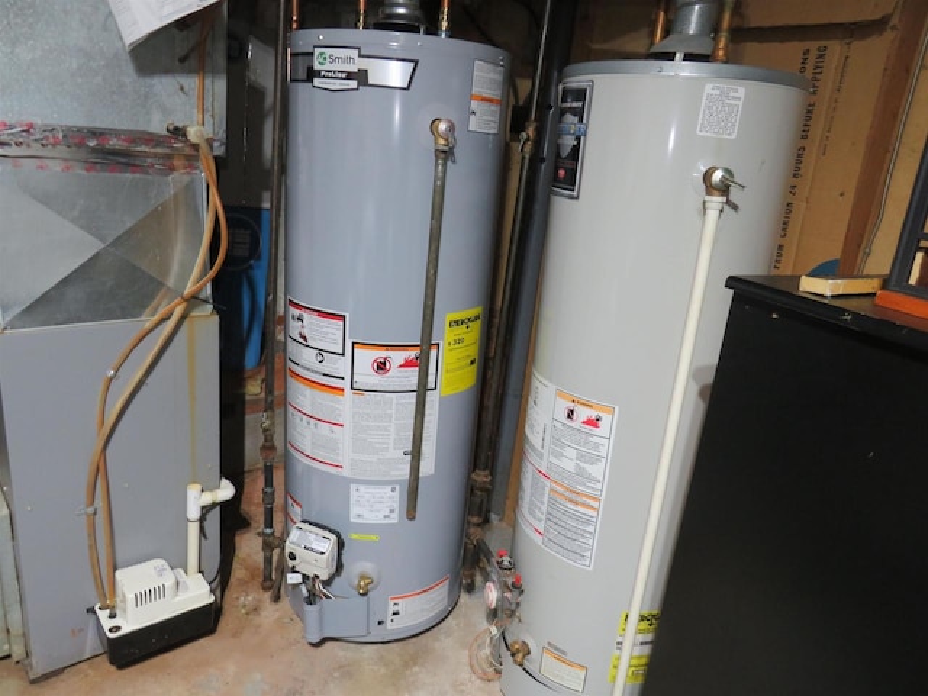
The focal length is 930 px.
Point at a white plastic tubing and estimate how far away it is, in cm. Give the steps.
Location: (196, 514)
Endpoints: (187, 574), (221, 479)
Span in the image = √((221 - 187)² + (574 - 479)²) = 101 px
Real span ≈ 24.7 cm
Distance from the camera = focal length × real span / span in the image = 930 × 24.7 / 101 = 227.4 cm
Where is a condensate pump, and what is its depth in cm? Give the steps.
Location: (154, 611)
Endpoints: (103, 638), (208, 583)
Span in the image = √((208 - 103)² + (638 - 583)²) = 119 px
Real span ≈ 27.9 cm
Distance from the camera = focal length × real span / span in the image = 930 × 27.9 / 119 = 218.0 cm
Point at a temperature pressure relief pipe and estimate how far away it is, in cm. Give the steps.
Location: (673, 419)
Endpoints: (621, 693), (721, 167)
Span in the image = √((721 - 621)² + (693 - 167)²) = 535 px
Real span ≈ 99.2 cm
Distance from the camera = focal length × real span / span in the image = 930 × 99.2 / 535 = 172.4 cm
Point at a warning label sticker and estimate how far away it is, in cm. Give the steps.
Location: (564, 470)
Endpoints: (563, 390), (566, 560)
Span in the image = √((566 - 563)² + (560 - 390)²) = 170 px
Real span ≈ 36.7 cm
Distance from the camera = focal length × real span / span in the image = 930 × 36.7 / 170 = 200.8 cm
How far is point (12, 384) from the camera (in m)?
1.96
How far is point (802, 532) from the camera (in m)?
1.49
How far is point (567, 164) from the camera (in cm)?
190.3
